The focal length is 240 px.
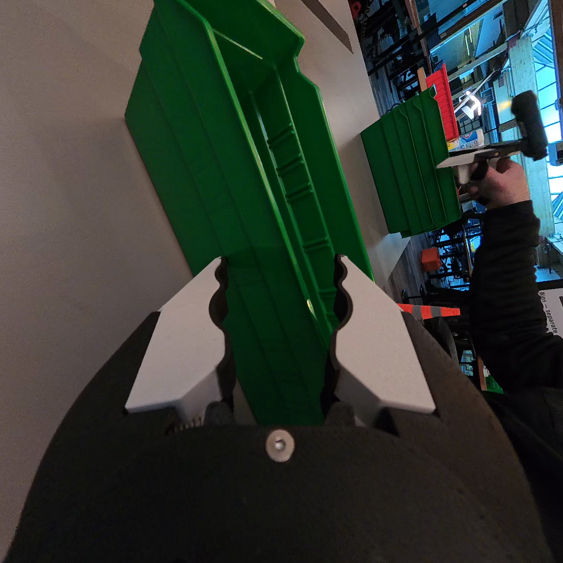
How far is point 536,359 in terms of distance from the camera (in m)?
0.43

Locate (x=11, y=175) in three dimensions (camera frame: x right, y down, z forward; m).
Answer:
(-0.136, -0.053, 0.119)

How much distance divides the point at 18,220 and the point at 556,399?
24.57 inches

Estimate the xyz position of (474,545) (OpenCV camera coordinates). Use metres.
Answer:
(0.031, 0.042, 0.038)

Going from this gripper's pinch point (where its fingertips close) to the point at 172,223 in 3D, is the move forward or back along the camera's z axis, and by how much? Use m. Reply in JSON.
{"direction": "forward", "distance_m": 0.022}

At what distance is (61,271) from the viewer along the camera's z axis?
12.7cm

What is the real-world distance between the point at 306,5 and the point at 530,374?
2.650ft

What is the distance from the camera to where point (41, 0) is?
0.14 meters

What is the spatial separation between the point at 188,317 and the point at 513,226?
637 mm

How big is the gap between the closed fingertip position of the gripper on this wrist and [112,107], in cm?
15.4

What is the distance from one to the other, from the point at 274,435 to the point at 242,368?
144mm

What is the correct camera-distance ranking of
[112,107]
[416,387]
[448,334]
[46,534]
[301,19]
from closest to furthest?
[46,534], [416,387], [112,107], [301,19], [448,334]

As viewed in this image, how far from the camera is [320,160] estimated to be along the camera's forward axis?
0.21 metres

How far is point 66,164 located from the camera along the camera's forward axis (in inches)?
5.36

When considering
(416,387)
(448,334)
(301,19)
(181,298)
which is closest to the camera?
(416,387)

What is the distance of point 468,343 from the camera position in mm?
2446

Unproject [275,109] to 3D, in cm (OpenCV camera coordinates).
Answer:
(-0.5, -14.7, 20.2)

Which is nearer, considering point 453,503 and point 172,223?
point 453,503

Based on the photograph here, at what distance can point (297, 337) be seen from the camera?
14.5 cm

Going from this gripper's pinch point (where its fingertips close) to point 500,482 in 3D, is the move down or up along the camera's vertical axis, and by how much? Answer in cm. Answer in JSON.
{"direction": "down", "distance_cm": 5.6}

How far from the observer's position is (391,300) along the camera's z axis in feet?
0.31

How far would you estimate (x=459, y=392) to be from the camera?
0.06 meters

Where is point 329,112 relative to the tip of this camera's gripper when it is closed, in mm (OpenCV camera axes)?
(91, -308, 301)

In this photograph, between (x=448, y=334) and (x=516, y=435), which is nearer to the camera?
(x=516, y=435)

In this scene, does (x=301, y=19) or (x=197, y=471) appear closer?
(x=197, y=471)

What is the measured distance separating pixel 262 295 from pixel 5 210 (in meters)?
0.13

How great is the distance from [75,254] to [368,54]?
507.3 centimetres
